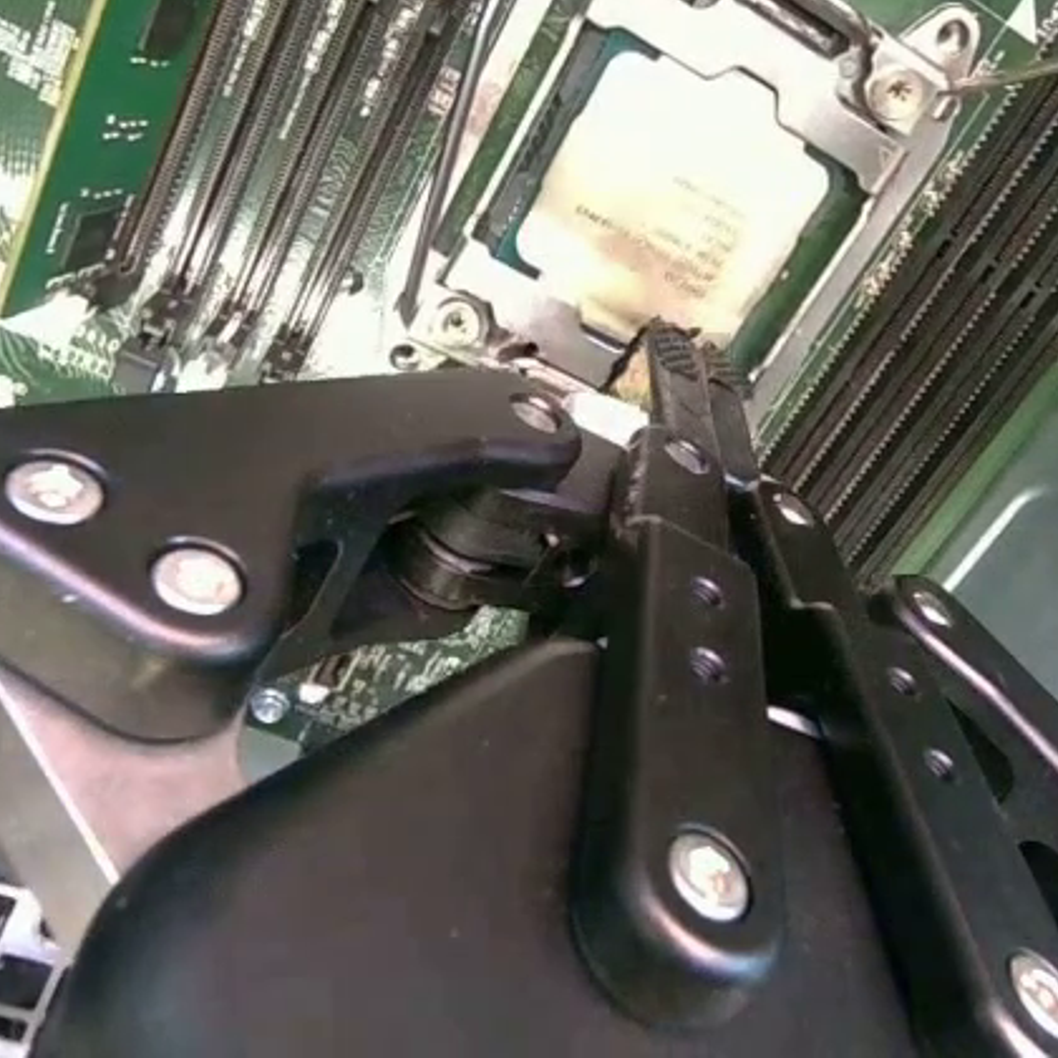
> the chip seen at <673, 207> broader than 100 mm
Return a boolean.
false
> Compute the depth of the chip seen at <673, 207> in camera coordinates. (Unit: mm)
168 mm
